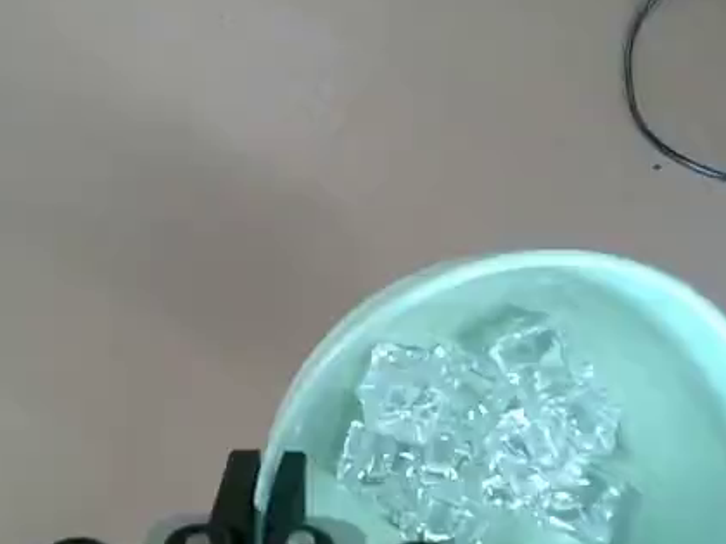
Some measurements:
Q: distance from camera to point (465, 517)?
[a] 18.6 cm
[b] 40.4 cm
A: [a] 18.6 cm
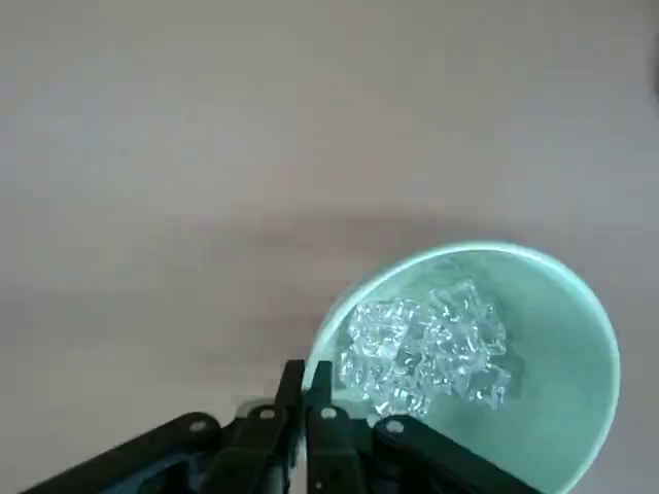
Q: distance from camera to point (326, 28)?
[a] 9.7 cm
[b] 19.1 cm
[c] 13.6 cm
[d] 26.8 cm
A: [d] 26.8 cm
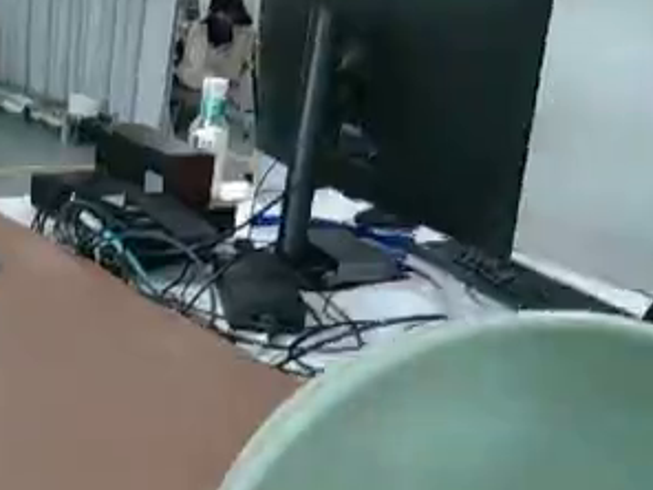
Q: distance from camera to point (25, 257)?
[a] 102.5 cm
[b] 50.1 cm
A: [a] 102.5 cm
